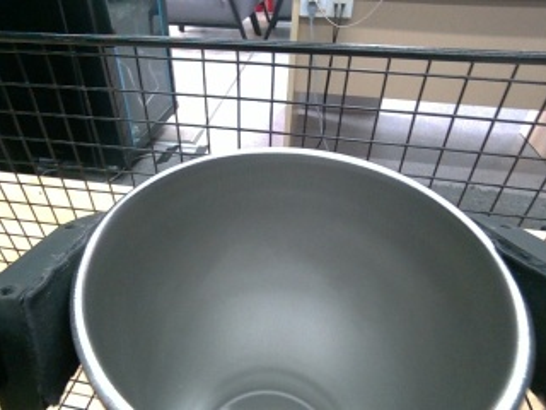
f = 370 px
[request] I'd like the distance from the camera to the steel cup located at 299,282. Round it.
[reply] 0.1m
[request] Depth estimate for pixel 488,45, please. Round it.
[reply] 1.3m
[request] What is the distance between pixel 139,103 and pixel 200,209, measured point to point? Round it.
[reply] 1.6m
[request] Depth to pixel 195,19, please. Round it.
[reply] 2.9m
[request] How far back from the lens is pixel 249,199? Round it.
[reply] 0.1m
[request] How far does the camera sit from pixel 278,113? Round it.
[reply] 2.1m
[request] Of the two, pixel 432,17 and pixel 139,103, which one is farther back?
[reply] pixel 139,103
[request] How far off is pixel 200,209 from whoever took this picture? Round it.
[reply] 0.1m
